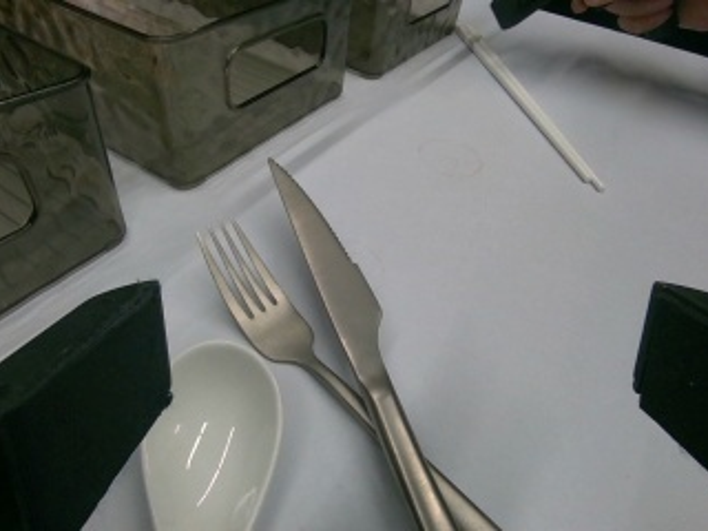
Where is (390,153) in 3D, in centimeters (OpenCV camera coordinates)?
(2.2, -6.8, 29.2)

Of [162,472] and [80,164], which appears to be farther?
[80,164]

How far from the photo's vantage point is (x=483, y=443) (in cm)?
17.3

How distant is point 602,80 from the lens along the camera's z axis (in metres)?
0.406

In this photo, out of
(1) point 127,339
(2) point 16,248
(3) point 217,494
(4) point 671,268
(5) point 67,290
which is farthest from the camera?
(4) point 671,268

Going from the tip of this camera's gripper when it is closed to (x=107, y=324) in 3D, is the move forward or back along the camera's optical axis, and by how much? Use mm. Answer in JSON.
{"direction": "back", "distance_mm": 43}

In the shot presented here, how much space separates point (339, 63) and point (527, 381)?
0.746 feet

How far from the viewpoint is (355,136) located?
302 millimetres

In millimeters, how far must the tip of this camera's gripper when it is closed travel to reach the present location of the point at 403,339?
90

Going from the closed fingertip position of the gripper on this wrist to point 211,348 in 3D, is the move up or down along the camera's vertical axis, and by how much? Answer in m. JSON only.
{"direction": "down", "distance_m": 0.020}

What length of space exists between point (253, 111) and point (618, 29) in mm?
443

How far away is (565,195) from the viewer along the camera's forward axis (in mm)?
285

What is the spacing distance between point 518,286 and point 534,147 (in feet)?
0.437

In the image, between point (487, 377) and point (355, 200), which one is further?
point (355, 200)

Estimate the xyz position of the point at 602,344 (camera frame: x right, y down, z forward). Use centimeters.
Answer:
(11.0, 3.5, 21.1)

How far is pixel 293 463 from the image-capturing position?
0.160 meters

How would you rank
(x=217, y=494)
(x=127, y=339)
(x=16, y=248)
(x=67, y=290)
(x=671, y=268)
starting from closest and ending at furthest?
(x=127, y=339)
(x=217, y=494)
(x=16, y=248)
(x=67, y=290)
(x=671, y=268)

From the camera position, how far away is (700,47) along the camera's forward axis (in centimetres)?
48.3

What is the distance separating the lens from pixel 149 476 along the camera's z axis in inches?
5.75

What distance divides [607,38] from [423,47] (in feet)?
0.717

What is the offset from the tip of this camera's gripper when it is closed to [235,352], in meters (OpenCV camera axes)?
(-0.050, 0.022, 0.047)

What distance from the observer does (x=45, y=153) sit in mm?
167

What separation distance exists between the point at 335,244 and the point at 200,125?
0.091 m

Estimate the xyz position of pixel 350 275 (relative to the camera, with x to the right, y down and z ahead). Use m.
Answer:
(-0.001, 0.004, 0.197)

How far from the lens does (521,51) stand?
0.427 meters

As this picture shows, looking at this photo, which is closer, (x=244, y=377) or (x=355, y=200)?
(x=244, y=377)

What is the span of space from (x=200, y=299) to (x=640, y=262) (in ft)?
0.732
